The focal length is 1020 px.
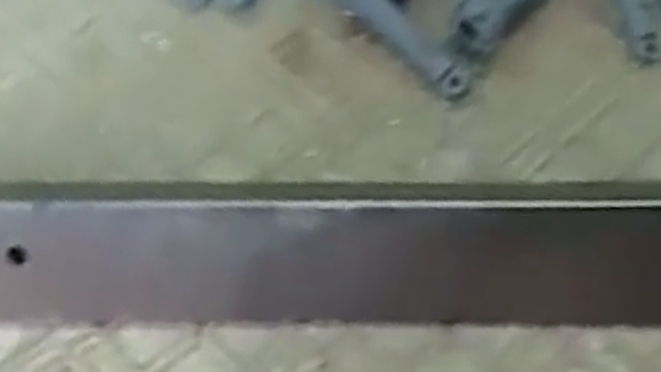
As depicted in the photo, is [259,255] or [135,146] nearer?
[259,255]

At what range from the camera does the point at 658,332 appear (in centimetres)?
28.7

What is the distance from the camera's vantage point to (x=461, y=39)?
0.35 m

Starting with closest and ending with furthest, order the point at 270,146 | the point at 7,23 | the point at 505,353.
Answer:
the point at 505,353
the point at 270,146
the point at 7,23

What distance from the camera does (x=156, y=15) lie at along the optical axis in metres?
0.38

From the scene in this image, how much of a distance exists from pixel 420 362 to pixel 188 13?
16.0cm

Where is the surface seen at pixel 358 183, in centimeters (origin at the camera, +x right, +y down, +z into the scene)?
(0.9, -0.1, 32.7)

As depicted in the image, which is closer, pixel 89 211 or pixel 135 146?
pixel 89 211

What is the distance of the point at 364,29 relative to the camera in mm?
359

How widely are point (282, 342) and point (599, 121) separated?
0.412ft

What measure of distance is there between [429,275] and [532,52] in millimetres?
99

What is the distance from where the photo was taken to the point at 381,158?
32.9cm

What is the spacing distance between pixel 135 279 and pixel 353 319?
0.208ft

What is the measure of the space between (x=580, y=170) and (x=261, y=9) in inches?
5.13

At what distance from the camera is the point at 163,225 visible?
0.982ft

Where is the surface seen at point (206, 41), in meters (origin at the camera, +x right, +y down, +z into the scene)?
(-0.043, -0.051, 0.367)

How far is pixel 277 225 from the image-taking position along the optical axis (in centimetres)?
29.5

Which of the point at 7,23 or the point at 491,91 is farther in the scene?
the point at 7,23

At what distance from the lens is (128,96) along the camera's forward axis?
35.6cm

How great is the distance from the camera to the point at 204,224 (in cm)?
29.7

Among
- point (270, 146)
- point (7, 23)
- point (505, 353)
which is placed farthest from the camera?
point (7, 23)

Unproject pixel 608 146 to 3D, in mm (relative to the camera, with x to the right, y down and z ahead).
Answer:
(90, -13, 324)

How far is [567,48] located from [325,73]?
84mm
